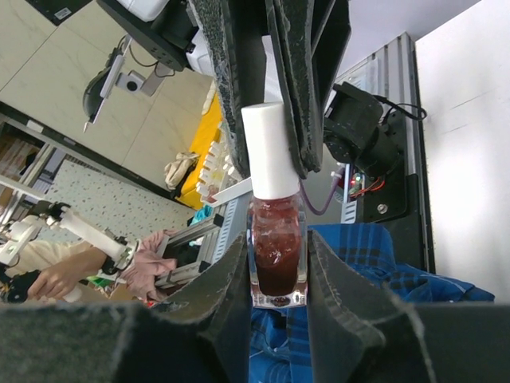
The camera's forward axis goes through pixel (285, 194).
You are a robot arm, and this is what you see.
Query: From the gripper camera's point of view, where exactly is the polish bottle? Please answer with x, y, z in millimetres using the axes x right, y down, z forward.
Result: (-3, 7, 114)
